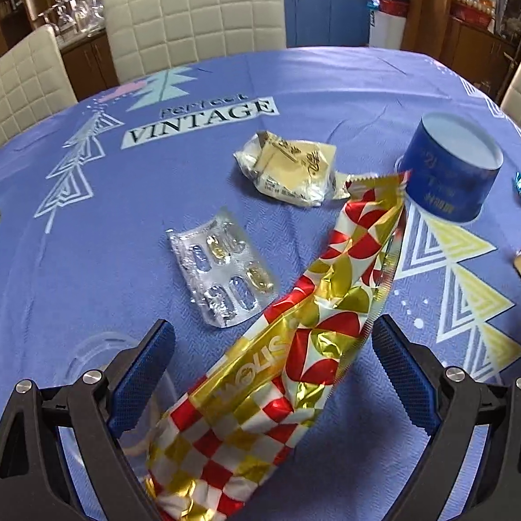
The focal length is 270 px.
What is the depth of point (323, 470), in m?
0.10
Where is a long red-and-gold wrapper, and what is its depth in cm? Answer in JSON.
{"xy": [286, 343], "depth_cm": 11.4}
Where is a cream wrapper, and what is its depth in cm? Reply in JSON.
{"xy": [291, 167], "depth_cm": 18.0}
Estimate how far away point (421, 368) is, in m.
0.07
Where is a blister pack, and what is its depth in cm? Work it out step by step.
Location: (222, 274)
Edges: (187, 286), (258, 255)
Apparent size = sqrt((258 - 187)^2 + (286 - 255)^2) = 77 px
Actual size: about 4.7 cm
Depth = focal length * actual size / apparent size = 270 * 4.7 / 77 = 16.5 cm
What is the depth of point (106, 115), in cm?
29.9
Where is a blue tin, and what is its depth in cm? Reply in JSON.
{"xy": [449, 171], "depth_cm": 14.8}
